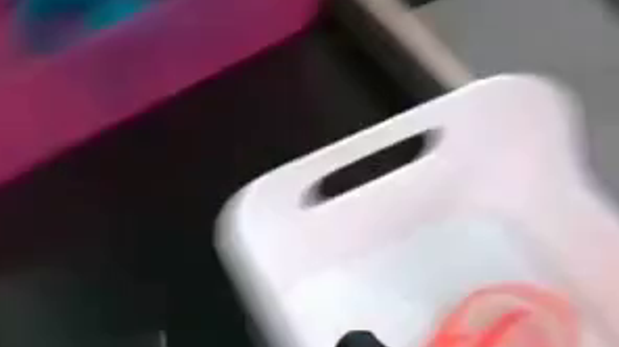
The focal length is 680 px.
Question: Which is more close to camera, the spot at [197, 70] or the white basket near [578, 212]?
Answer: the white basket near [578, 212]

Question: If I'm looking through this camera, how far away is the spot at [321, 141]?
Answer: 36.2 centimeters

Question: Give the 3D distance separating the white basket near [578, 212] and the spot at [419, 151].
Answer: 6.3 centimeters

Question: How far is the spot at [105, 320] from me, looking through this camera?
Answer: 29.6 centimeters

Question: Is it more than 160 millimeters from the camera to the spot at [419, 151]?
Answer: yep

